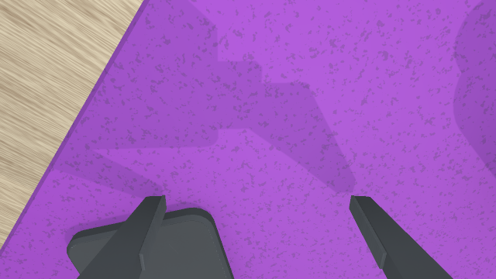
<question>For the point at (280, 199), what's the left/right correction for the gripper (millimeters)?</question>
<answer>Right 11 millimeters</answer>
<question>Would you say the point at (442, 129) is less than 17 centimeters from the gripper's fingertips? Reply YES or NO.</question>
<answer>YES</answer>
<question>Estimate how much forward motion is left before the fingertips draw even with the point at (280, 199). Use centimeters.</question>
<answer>Around 0.7 centimeters</answer>
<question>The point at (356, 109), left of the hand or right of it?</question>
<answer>Right</answer>
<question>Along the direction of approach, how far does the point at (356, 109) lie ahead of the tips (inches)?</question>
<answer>Around 0.2 inches</answer>
